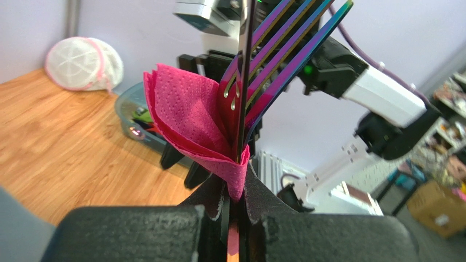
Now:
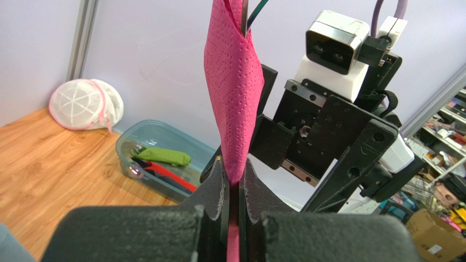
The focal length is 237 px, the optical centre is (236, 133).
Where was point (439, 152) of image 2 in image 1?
[455, 123]
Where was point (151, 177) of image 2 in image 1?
[153, 138]
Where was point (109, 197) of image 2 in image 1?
[110, 156]
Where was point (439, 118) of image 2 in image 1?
[457, 88]
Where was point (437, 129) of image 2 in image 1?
[455, 99]
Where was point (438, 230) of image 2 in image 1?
[447, 202]
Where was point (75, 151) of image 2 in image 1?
[74, 112]
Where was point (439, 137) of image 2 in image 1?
[457, 108]
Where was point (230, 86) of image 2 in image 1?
moved
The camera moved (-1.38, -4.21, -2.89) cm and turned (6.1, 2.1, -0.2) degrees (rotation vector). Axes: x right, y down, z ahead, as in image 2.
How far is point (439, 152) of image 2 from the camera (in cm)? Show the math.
Match in image 1: (455, 123)
Lens distortion: small
Corrected for the turn = (455, 123) rotated by (-6.1, -2.1, 0.2) degrees = (440, 149)
Disparity in y = 149 - 152 = -3 px, too small to triangulate
Estimated depth: about 388.8 cm
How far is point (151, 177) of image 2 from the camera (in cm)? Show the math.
Match in image 1: (153, 138)
Lens distortion: small
Corrected for the turn = (153, 138) rotated by (-6.1, -2.1, 0.2) degrees = (142, 163)
Disparity in y = 163 - 177 = -14 px
Pixels from centre = 163 - 133 = 30 px
Depth = (focal length * move down - pixels from centre * move ahead) / disparity = (237 * (-4.21) - 30 * (-2.89)) / (-14) = (-997.77 - (-86.7)) / (-14) = -911.07 / (-14) = 65.1 cm
